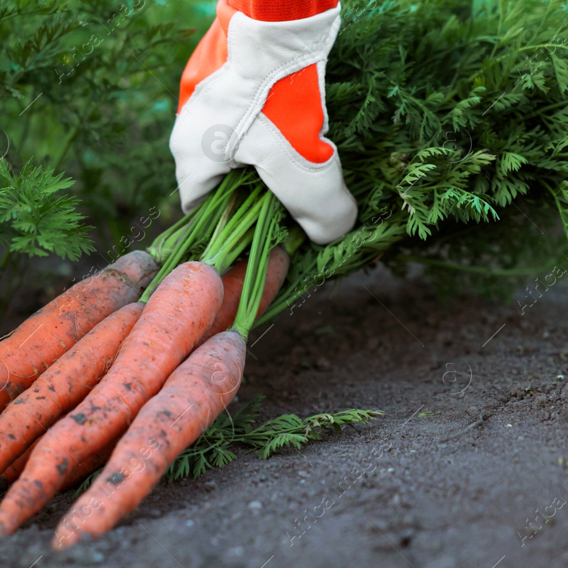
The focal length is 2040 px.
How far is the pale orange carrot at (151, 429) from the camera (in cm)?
114.1
